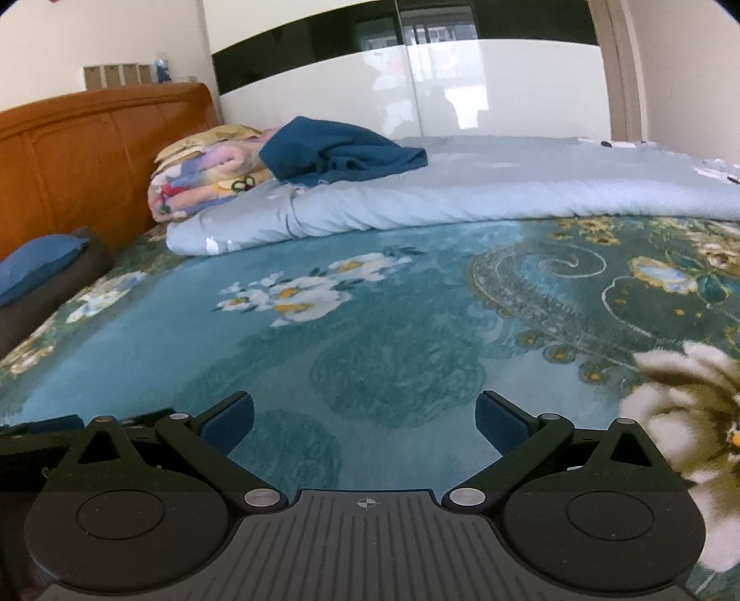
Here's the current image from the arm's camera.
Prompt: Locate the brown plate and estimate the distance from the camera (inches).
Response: I'd need a view that shows the brown plate, and this one doesn't.

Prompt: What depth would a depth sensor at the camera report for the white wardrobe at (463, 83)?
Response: The camera is 53.0 inches from the white wardrobe at (463, 83).

